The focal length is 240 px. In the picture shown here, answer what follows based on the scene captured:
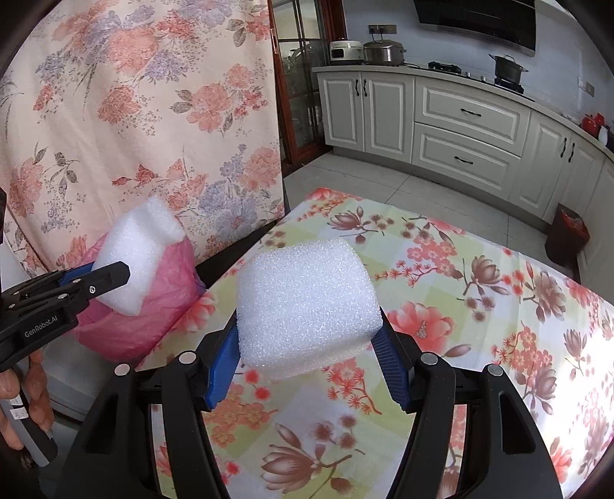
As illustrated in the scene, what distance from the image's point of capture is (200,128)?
16.30 inches

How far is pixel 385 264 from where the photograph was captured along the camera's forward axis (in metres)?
0.291

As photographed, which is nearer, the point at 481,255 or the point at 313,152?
the point at 481,255

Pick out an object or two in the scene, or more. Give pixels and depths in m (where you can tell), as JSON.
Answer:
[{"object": "dark red bin", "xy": [568, 234]}, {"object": "floral tablecloth", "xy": [480, 292], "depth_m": 0.235}, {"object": "thick white foam block", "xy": [305, 303], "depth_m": 0.097}]

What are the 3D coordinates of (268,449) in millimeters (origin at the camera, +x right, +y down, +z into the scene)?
(-37, 181, 161)

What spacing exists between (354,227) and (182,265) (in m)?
0.252

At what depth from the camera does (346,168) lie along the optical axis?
5.723 feet

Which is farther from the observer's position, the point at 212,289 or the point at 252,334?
the point at 212,289

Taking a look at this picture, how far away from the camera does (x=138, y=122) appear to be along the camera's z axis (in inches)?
11.54

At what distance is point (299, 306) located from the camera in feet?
0.316

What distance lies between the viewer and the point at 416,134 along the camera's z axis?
4.289 feet

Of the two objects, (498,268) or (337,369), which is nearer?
(337,369)

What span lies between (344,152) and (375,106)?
552 mm

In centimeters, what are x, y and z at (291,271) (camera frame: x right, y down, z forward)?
(-0.8, 0.8, 10.7)

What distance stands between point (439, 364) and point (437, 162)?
1.638 meters

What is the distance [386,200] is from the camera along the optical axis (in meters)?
1.397

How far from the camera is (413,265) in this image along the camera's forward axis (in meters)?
0.283

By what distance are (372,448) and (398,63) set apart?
192.8cm
